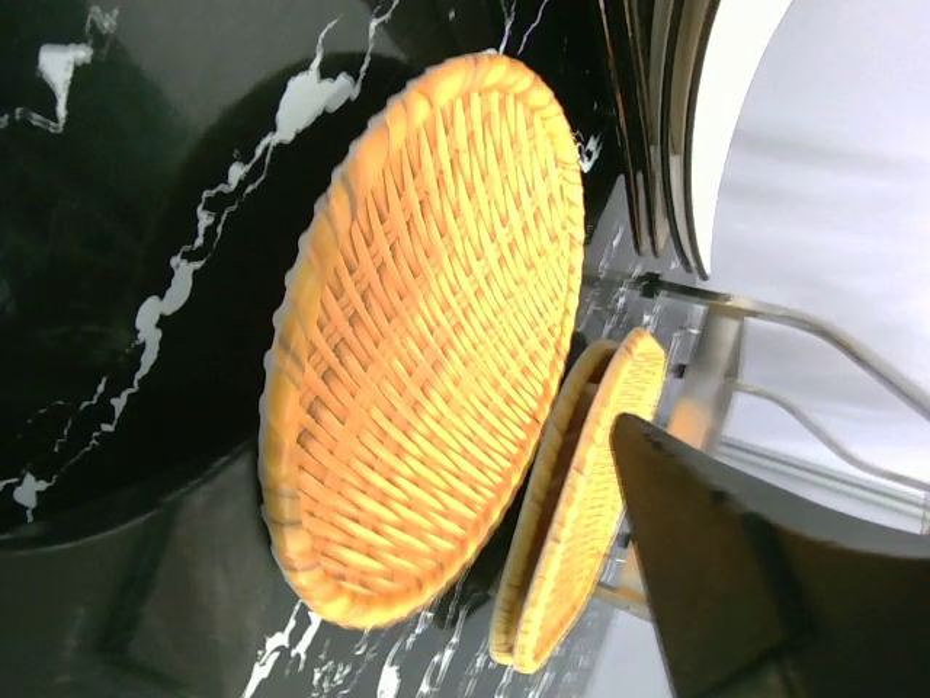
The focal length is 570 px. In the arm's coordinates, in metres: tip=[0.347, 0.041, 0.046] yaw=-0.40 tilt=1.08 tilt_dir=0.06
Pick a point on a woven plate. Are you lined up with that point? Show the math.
Woven plate: pixel (425, 320)
Spot straight below the gripper: (376, 398)
Gap right in the image ≈ 0.029 m
Gap up in the image ≈ 0.013 m
Image right, in the arm's axes = (cos(yaw), sin(yaw)) = (cos(-0.40), sin(-0.40)) = (0.921, -0.389)
Image up, in the arm's axes = (-sin(yaw), cos(yaw)) = (0.389, 0.921)
Move = gap right · image right + gap up · image up = 0.029 · (0.921, -0.389) + 0.013 · (0.389, 0.921) = (0.032, 0.001) m
Goal = tip + move = (0.347, 0.041) + (0.032, 0.001) = (0.379, 0.042) m
Distance to move = √(0.032² + 0.001²) = 0.032 m
Lined up (within 0.02 m)? 0.032 ≥ 0.02, so no
